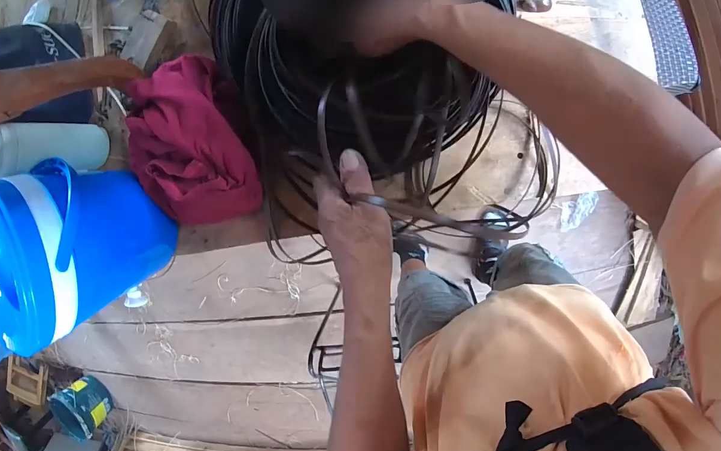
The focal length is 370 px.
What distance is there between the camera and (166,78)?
33.1cm

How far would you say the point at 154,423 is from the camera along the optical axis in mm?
1531

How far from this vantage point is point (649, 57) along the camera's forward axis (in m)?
0.328

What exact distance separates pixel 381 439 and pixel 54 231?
35.2 cm

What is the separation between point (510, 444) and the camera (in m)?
0.229

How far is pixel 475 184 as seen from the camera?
391mm

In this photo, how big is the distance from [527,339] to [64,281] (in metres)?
0.430

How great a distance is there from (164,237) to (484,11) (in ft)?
1.428

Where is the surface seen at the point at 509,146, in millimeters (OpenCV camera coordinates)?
(165, -87, 378)

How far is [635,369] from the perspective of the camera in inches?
10.30

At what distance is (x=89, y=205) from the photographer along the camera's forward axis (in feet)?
0.935

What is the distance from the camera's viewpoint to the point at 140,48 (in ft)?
1.243

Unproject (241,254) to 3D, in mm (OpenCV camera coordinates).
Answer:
(-414, 99, 1234)

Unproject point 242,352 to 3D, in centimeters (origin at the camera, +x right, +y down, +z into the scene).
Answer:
(-47.8, 51.2, 137.8)

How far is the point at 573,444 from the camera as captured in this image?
0.608ft

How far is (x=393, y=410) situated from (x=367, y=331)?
93 mm

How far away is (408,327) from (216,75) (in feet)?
1.804
